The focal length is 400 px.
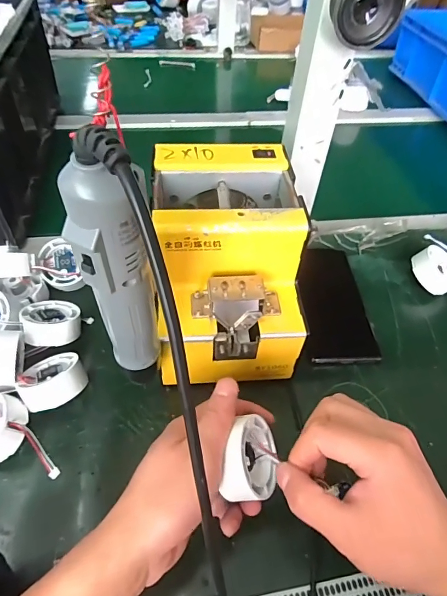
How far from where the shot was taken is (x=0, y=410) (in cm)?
31.1

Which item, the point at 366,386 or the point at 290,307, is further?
the point at 366,386

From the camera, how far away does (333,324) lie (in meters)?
0.429

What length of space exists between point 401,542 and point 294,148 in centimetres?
35.4

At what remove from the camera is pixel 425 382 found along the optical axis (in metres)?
0.386

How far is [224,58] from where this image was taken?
954 millimetres

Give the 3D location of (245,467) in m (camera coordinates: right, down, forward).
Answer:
(0.014, 0.109, 0.254)

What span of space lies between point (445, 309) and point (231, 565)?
13.78 inches

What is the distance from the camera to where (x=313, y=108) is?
0.385 metres

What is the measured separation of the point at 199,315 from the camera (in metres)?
0.326

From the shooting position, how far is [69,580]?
206 millimetres

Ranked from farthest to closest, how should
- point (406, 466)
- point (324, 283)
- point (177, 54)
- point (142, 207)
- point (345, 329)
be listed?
point (177, 54) → point (324, 283) → point (345, 329) → point (406, 466) → point (142, 207)

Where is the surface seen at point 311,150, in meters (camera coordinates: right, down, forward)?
(0.094, -0.156, 0.420)

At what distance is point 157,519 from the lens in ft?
0.727

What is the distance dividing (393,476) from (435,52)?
2.845 ft

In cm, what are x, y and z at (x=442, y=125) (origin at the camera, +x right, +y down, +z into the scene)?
(43.3, -34.2, 78.1)

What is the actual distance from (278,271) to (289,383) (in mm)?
112

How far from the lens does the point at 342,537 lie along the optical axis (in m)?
0.228

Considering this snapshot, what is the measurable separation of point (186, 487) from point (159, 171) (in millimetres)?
254

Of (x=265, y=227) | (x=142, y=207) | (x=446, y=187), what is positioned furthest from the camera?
(x=446, y=187)

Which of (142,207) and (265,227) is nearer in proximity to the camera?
(142,207)

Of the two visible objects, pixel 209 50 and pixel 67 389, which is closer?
pixel 67 389

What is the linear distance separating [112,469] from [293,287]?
21.3 centimetres
